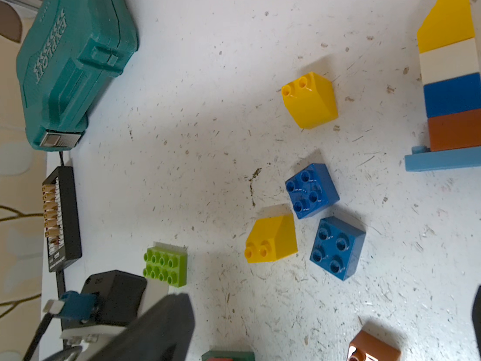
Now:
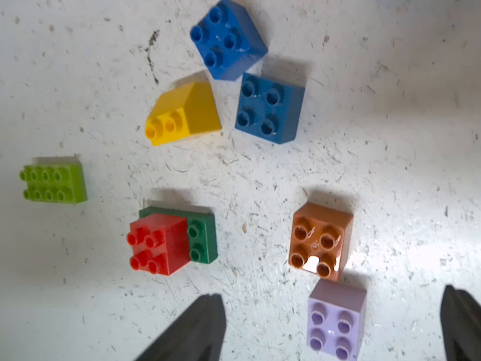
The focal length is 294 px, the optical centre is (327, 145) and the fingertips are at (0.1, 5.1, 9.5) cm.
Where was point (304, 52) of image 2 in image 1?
[367, 205]
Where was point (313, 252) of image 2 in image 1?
out of view
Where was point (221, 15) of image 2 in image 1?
[309, 176]
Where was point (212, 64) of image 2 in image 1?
[299, 210]
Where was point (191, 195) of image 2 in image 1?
[267, 300]
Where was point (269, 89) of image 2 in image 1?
[339, 237]
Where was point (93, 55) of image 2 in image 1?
[211, 176]
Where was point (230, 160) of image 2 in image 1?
[301, 278]
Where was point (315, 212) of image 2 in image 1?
[368, 343]
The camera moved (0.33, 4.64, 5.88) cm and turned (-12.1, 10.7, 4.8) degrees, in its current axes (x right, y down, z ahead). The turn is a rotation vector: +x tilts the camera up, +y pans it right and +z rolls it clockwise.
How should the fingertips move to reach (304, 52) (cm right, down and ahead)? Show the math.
Same point in image 1: (367, 205)
Lens distortion: small, but non-square pixels can throw off triangulation
Depth ≈ 17.8 cm
Right of the camera ≈ -1.4 cm
Down from the camera ≈ -5.3 cm
From the fingertips = (right, down, depth) - fingertips = (-1.4, -5.3, 17.8) - (0.1, 5.1, 9.5) = (-1.5, -10.4, 8.3) cm
Between the fingers? no
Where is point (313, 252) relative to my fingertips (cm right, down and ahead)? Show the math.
Same point in image 1: out of view, so can't triangulate
Depth ≈ 17.1 cm
Right of the camera ≈ -0.8 cm
Down from the camera ≈ 5.8 cm
From the fingertips = (right, down, depth) - fingertips = (-0.8, 5.8, 17.1) - (0.1, 5.1, 9.5) = (-0.9, 0.7, 7.6) cm
Between the fingers? no
